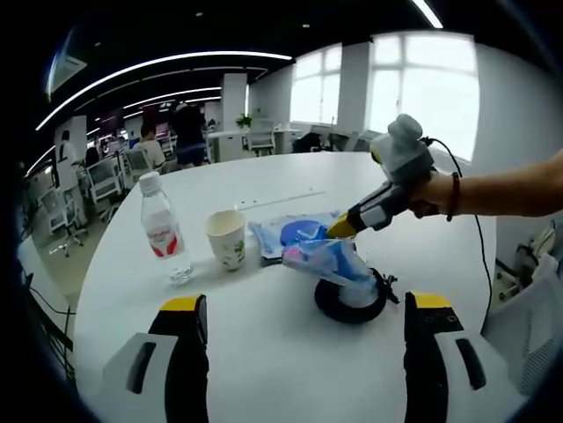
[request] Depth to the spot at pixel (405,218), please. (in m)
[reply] 0.48
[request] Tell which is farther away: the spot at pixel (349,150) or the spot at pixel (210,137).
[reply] spot at pixel (210,137)
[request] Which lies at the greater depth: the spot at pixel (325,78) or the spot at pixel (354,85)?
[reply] spot at pixel (325,78)
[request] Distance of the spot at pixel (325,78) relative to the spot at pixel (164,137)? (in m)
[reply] 3.22
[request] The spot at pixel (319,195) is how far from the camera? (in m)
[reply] 0.58
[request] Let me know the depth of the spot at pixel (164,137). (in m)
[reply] 2.34
